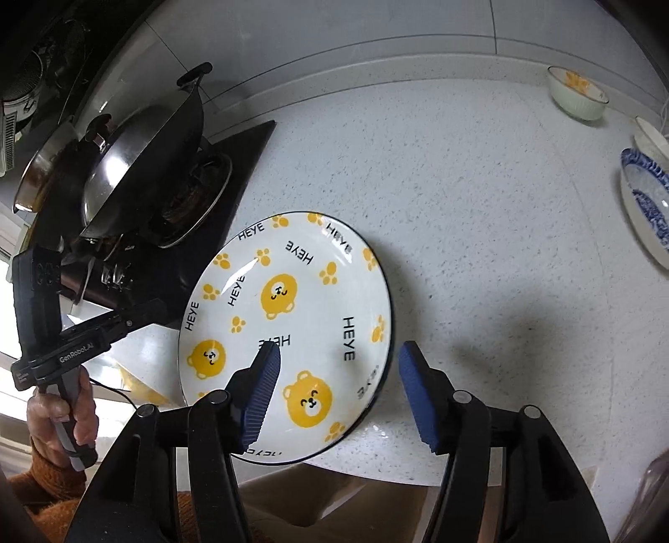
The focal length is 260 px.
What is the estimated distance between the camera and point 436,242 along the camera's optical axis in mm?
224

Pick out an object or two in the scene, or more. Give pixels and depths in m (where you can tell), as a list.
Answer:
- lidded wok [137, 167]: 0.219 m
- blue-patterned plate [643, 209]

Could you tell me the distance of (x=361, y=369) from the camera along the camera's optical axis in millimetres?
161

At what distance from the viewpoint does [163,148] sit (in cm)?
23.9

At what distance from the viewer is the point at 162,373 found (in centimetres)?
28.4

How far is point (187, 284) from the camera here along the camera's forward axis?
12.50 inches

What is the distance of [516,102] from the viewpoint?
25.1cm

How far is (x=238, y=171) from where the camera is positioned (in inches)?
14.84

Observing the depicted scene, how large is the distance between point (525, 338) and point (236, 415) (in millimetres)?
214

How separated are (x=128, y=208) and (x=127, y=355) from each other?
26.3 centimetres

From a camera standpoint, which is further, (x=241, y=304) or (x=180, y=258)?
(x=180, y=258)

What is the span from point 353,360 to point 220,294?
0.148 metres

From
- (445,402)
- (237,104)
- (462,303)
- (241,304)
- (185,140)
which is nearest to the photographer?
(445,402)

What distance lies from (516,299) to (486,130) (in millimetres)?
235

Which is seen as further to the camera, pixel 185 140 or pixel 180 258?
pixel 180 258

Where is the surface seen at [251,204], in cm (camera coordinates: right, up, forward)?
(-11.5, 10.9, 33.5)

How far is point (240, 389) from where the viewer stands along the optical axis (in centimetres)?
8.3

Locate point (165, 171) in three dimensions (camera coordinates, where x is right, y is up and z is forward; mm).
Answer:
(-227, 149, 267)
